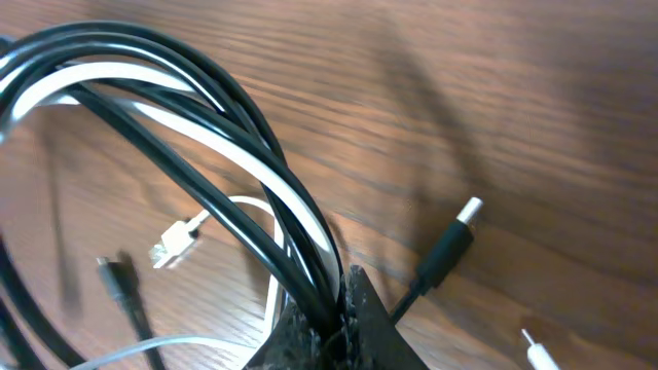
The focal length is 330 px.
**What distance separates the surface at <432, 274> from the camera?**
around 14.3 cm

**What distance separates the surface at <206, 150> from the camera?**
around 19.5 cm

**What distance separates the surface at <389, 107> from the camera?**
around 16.8 cm

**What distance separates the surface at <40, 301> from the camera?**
around 20.5 cm

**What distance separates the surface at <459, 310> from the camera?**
around 13.7 cm

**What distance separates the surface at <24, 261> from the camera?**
around 21.7 cm

